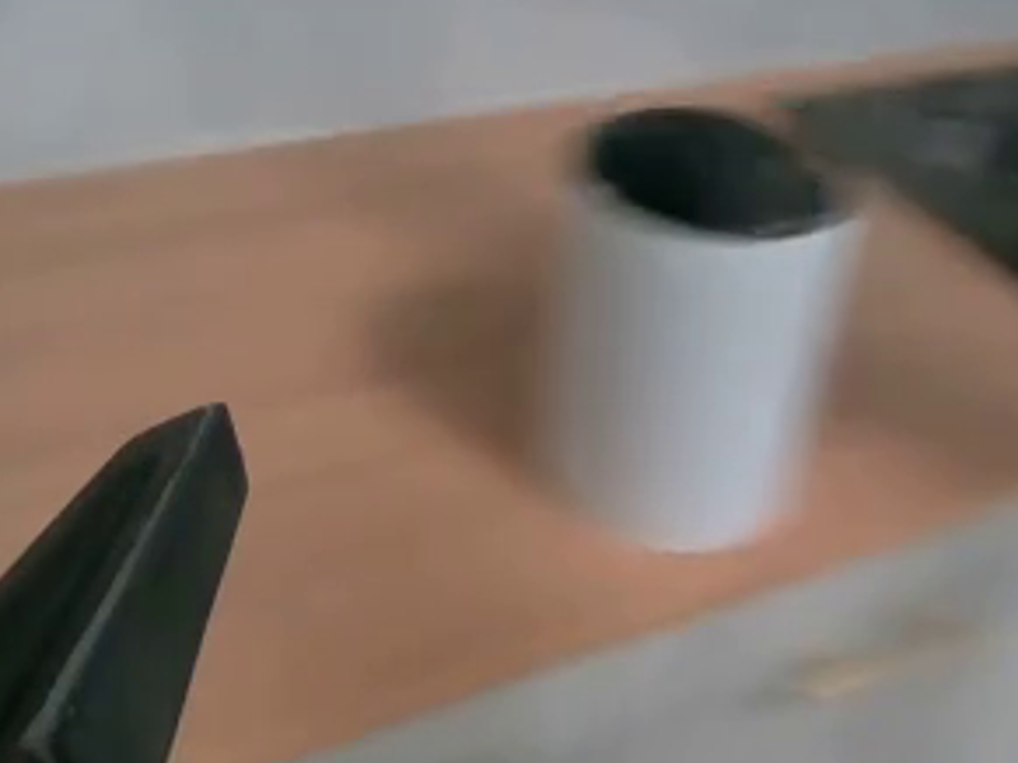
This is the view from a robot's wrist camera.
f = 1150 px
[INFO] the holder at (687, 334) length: 23.1 cm
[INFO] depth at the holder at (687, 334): 53.7 cm
